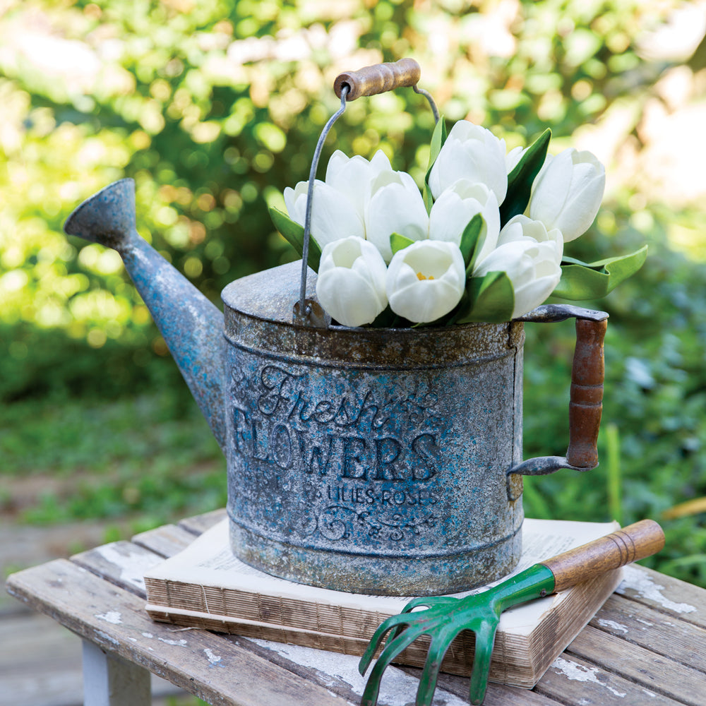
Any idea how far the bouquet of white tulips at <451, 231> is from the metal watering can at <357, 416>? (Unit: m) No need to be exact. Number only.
0.14
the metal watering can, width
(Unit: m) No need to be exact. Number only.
0.36
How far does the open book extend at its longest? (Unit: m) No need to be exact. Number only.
0.30
